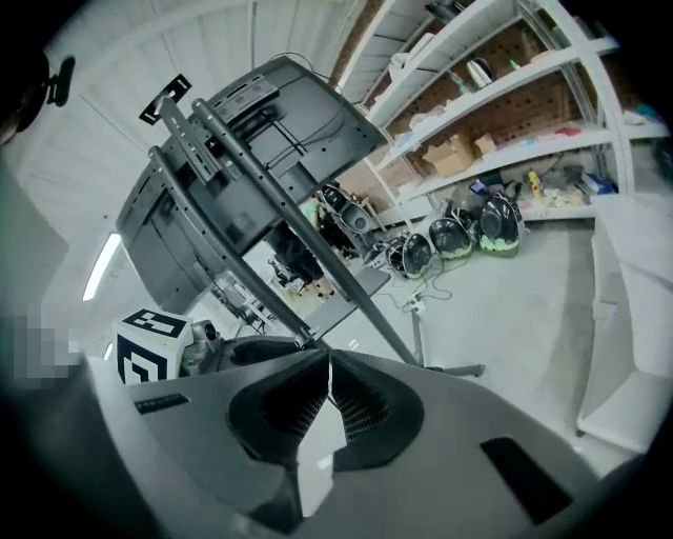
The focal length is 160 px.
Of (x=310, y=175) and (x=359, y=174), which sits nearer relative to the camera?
(x=310, y=175)

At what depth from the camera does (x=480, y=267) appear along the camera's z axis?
949 millimetres

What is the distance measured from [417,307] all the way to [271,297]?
1.055 m

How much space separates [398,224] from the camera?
113.49 inches

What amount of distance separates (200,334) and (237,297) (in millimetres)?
3978

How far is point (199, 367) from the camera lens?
10.2 centimetres

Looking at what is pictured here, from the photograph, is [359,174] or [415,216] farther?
[359,174]

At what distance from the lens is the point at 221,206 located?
42.7 cm

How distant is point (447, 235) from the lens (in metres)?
1.072

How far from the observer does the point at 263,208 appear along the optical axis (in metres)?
0.442

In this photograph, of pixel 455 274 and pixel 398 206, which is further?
pixel 398 206

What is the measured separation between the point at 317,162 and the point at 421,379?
1.790 ft

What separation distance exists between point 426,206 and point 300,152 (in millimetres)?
2243

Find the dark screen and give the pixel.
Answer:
[307, 115]

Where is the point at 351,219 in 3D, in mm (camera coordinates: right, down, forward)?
(266, -740, 2173)

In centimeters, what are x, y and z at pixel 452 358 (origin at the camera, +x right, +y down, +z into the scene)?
(63.0, 45.2, 66.6)

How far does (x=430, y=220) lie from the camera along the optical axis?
1.701m

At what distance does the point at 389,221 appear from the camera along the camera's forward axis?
2991mm
